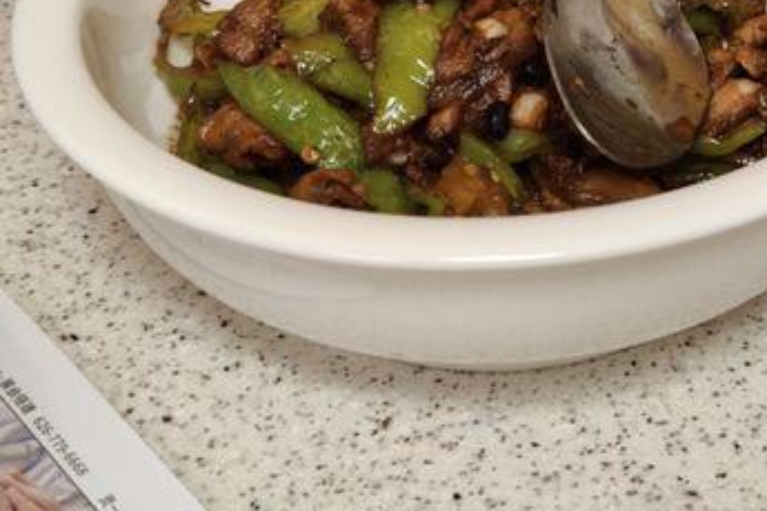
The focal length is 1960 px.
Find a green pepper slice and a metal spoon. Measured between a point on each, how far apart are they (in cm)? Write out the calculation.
Green pepper slice: pixel (296, 114), depth ≈ 50.6 cm
Metal spoon: pixel (636, 5), depth ≈ 52.6 cm
Difference across the image ≈ 9.3 cm
Depth difference = 52.6 − 50.6 = 2.0 cm
Distance = √(difference across the image² + depth difference²) = √(9.3² + 2.0²) = 9.5 cm
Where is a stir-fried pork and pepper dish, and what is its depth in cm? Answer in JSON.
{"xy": [476, 65], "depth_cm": 51.7}
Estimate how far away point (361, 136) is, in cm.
50.8
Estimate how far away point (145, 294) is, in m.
0.52
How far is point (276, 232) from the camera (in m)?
0.43
